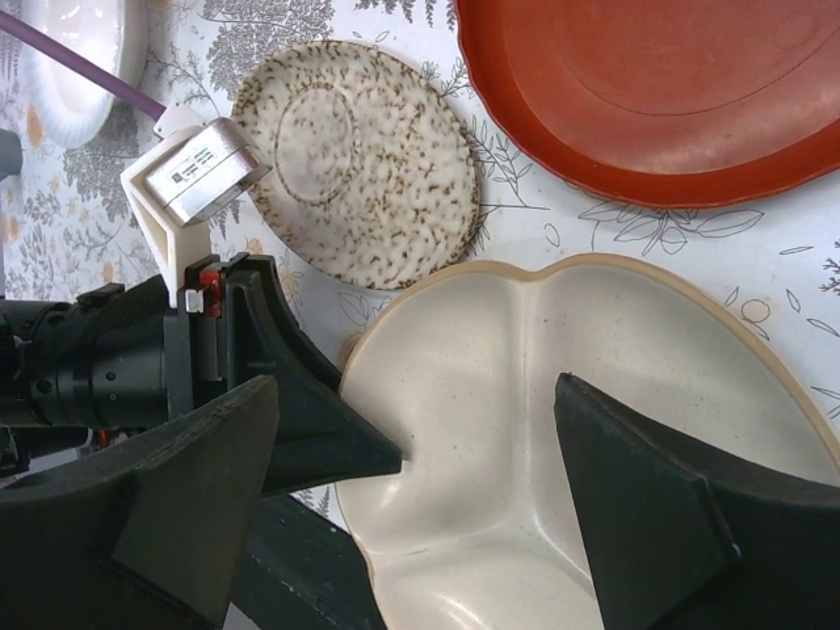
Query: How far does the hand have to reach forward to get level with the red-brown plate at (660, 104)? I need it in mm.
Result: 101
Query: From the wrist camera view, how far is the cream plate at (467, 537) from the fingertips? I need it in mm.
Result: 110
Query: How much farther forward along the gripper's axis is the speckled beige plate at (369, 193) than the fingertips? I need it in mm.
Result: 143
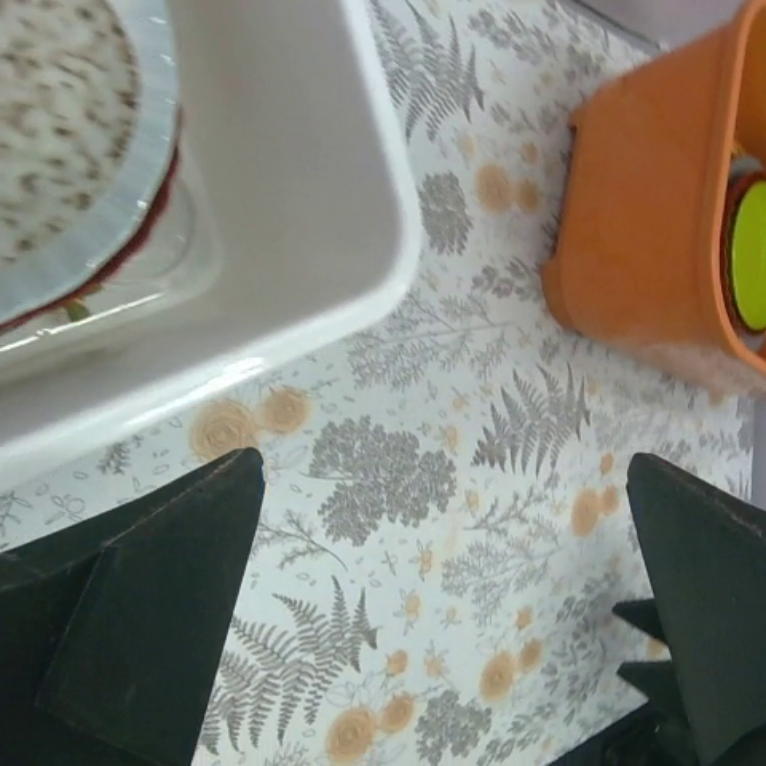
Query: How far does the hand have to reach forward to get level with the speckled beige plate at (64, 83)? I need it in mm.
Result: 112
